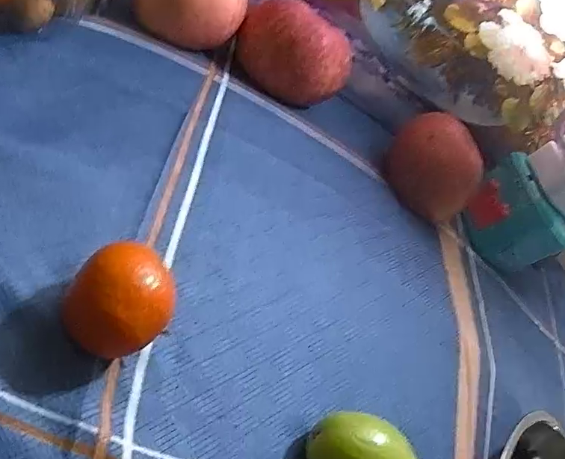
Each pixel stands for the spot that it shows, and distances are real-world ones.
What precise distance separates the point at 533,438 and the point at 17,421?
328 millimetres

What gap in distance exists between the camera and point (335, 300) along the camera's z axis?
0.232 m

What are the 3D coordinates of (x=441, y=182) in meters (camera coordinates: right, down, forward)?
(0.113, -0.039, 0.314)

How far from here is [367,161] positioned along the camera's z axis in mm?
335

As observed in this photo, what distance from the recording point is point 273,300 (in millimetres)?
207

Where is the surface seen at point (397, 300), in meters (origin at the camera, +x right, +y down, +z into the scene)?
(0.069, 0.038, 0.265)

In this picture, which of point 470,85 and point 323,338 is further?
point 470,85

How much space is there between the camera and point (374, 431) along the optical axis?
0.166 meters

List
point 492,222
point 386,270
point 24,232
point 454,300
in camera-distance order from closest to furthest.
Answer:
point 24,232 → point 386,270 → point 454,300 → point 492,222

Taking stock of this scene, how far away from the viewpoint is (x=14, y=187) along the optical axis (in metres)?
0.161

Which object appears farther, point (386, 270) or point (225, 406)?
point (386, 270)

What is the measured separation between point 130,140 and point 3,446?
148 mm

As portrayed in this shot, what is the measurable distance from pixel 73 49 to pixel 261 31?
11.7 centimetres

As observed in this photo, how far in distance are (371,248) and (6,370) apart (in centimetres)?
21.2

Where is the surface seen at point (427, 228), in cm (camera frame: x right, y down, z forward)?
(10.9, -0.6, 33.7)

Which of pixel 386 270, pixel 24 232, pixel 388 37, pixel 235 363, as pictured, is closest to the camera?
pixel 24 232

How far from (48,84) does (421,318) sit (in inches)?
9.64

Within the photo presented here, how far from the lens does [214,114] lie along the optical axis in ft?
0.840

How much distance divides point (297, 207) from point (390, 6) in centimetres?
20.1

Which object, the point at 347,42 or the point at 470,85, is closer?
the point at 347,42

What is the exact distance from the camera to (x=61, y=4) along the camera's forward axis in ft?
0.727

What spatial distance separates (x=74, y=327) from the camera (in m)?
0.132

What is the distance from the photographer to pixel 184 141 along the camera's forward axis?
229 millimetres
